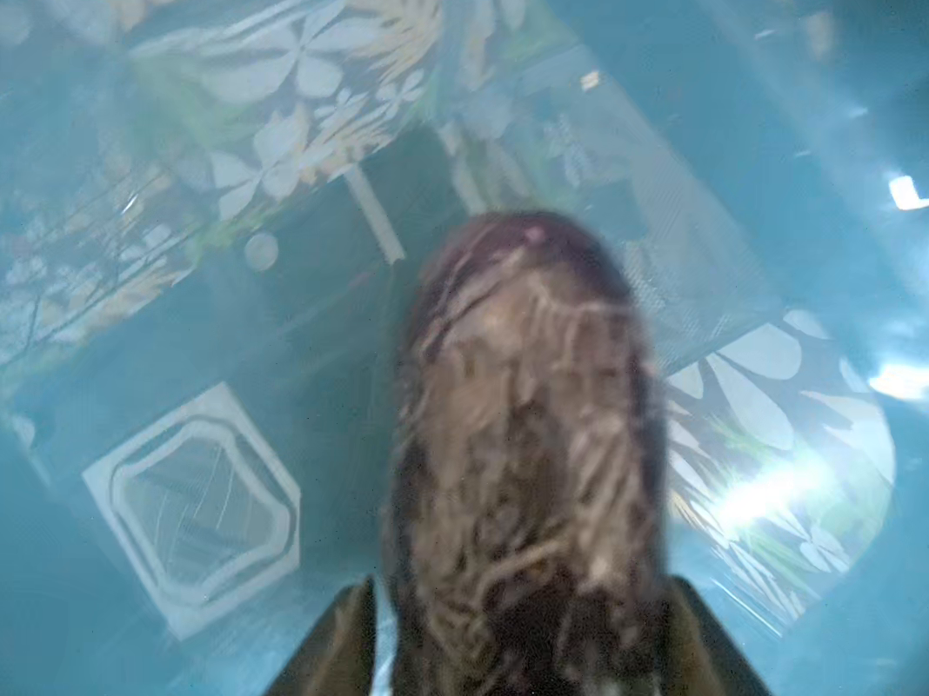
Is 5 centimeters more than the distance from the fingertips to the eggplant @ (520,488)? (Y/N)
Y.
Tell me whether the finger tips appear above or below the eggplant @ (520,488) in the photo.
Below.
